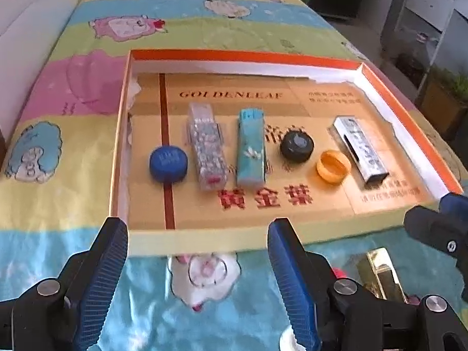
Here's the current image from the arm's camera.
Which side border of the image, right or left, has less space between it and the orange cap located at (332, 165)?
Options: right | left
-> right
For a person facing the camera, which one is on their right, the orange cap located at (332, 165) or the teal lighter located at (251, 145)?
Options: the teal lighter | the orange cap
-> the teal lighter
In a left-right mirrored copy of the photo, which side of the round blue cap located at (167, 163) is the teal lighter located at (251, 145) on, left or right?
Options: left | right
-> left
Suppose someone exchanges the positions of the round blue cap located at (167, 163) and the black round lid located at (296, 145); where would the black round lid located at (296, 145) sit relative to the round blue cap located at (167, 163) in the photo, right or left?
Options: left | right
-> left
